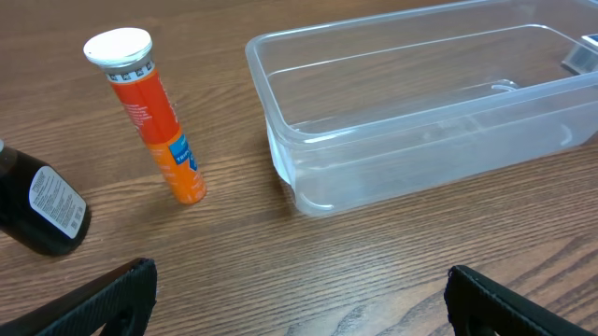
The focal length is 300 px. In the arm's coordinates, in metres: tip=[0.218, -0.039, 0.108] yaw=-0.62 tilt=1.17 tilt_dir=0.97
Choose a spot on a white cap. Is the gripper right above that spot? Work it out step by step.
White cap: pixel (119, 47)
Where the gripper would land: below the image
Offset right in the image ≈ -0.098 m
Offset up in the image ≈ 0.116 m
Image right, in the arm's axes = (cos(yaw), sin(yaw)) = (cos(-0.62), sin(-0.62)) = (0.814, -0.581)
Image up, in the arm's axes = (-sin(yaw), cos(yaw)) = (0.581, 0.814)
Move = offset right × image right + offset up × image up = -0.098 × (0.814, -0.581) + 0.116 × (0.581, 0.814) = (-0.012, 0.151) m
New position = tip + move = (0.218, -0.039) + (-0.012, 0.151) = (0.206, 0.112) m
Length of the move = √((-0.012)² + 0.151²) = 0.151 m
Lined up (within 0.02 m)? 0.151 ≥ 0.02, so no
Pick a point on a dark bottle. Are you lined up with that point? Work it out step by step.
Dark bottle: pixel (44, 209)
Where the gripper would land: below the image
Offset right in the image ≈ -0.176 m
Offset up in the image ≈ 0.074 m
Image right, in the arm's axes = (cos(yaw), sin(yaw)) = (cos(-0.62), sin(-0.62)) = (0.814, -0.581)
Image up, in the arm's axes = (-sin(yaw), cos(yaw)) = (0.581, 0.814)
Move = offset right × image right + offset up × image up = -0.176 × (0.814, -0.581) + 0.074 × (0.581, 0.814) = (-0.100, 0.162) m
New position = tip + move = (0.218, -0.039) + (-0.100, 0.162) = (0.118, 0.123) m
Length of the move = √((-0.100)² + 0.162²) = 0.190 m
Lined up (within 0.02 m)? 0.190 ≥ 0.02, so no
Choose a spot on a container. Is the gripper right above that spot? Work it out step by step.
Container: pixel (418, 97)
Where the gripper would land: below the image
Offset right in the image ≈ 0.129 m
Offset up in the image ≈ 0.252 m
Image right, in the arm's axes = (cos(yaw), sin(yaw)) = (cos(-0.62), sin(-0.62)) = (0.814, -0.581)
Image up, in the arm's axes = (-sin(yaw), cos(yaw)) = (0.581, 0.814)
Move = offset right × image right + offset up × image up = 0.129 × (0.814, -0.581) + 0.252 × (0.581, 0.814) = (0.251, 0.130) m
New position = tip + move = (0.218, -0.039) + (0.251, 0.130) = (0.469, 0.091) m
Length of the move = √(0.251² + 0.130²) = 0.283 m
Lined up (within 0.02 m)? 0.283 ≥ 0.02, so no
